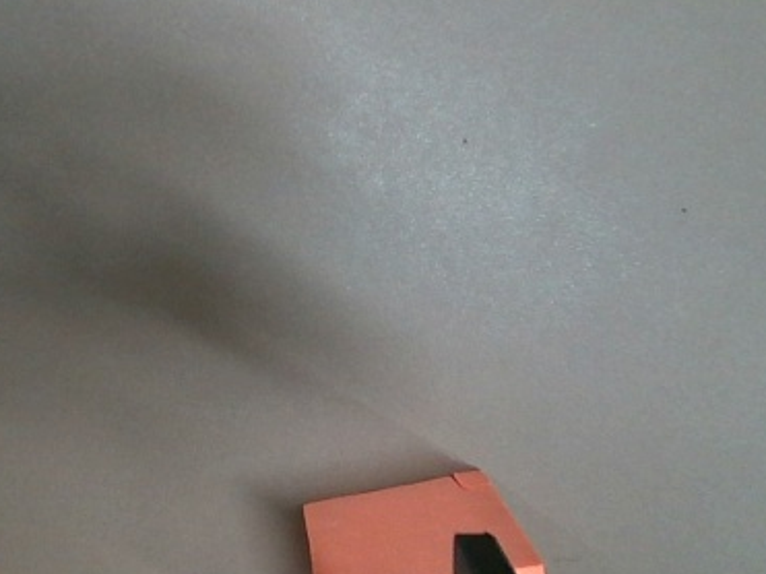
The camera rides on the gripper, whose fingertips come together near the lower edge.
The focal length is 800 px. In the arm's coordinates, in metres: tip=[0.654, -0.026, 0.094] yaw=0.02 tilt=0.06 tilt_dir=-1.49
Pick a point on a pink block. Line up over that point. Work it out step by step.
Pink block: pixel (380, 544)
Where the gripper would land: (235, 385)
Gap right in the image: about 0.043 m
Gap up in the image: about -0.040 m
Image right, in the arm's axes = (cos(yaw), sin(yaw)) = (cos(0.02), sin(0.02)) = (1.000, 0.020)
Image up, in the arm's axes = (-sin(yaw), cos(yaw)) = (-0.020, 1.000)
Move = gap right * image right + gap up * image up = 0.043 * (1.000, 0.020) + (-0.040) * (-0.020, 1.000) = (0.044, -0.039) m
Target = tip + move = (0.654, -0.026) + (0.044, -0.039) = (0.698, -0.065) m
Distance to move = sqrt(0.044^2 + (-0.039)^2) = 0.059 m
Lined up before moving (within 0.02 m)? 0.059 >= 0.02, so no
